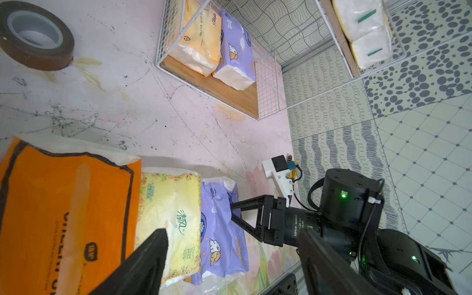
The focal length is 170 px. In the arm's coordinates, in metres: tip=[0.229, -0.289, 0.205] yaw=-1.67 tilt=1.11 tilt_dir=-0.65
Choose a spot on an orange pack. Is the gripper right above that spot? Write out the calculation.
Orange pack: pixel (69, 196)
Spot straight below the gripper: (148, 229)
Offset right in the picture ~ -0.070 m
Offset up in the picture ~ 0.024 m
Picture right, in the arm's axes = (cos(yaw), sin(yaw)) = (cos(-1.67), sin(-1.67)) = (-0.099, -0.995)
Picture up, in the arm's axes = (-sin(yaw), cos(yaw)) = (0.995, -0.099)
Move = offset right * picture right + offset up * picture up = -0.070 * (-0.099, -0.995) + 0.024 * (0.995, -0.099) = (0.031, 0.067) m
Goal = tip + move = (0.229, -0.289) + (0.031, 0.067) = (0.260, -0.222) m
Distance to move = sqrt(0.031**2 + 0.067**2) = 0.074 m
Lined up (within 0.02 m)? 0.074 >= 0.02, so no
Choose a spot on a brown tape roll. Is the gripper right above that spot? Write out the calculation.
Brown tape roll: pixel (36, 39)
Spot straight below the gripper: (148, 229)
Offset right in the picture ~ -0.136 m
Offset up in the picture ~ 0.182 m
Picture right, in the arm's axes = (cos(yaw), sin(yaw)) = (cos(-1.67), sin(-1.67)) = (-0.099, -0.995)
Picture up, in the arm's axes = (-sin(yaw), cos(yaw)) = (0.995, -0.099)
Move = offset right * picture right + offset up * picture up = -0.136 * (-0.099, -0.995) + 0.182 * (0.995, -0.099) = (0.195, 0.117) m
Goal = tip + move = (0.229, -0.289) + (0.195, 0.117) = (0.424, -0.172) m
Distance to move = sqrt(0.195**2 + 0.117**2) = 0.227 m
Lined up (within 0.02 m)? 0.227 >= 0.02, so no
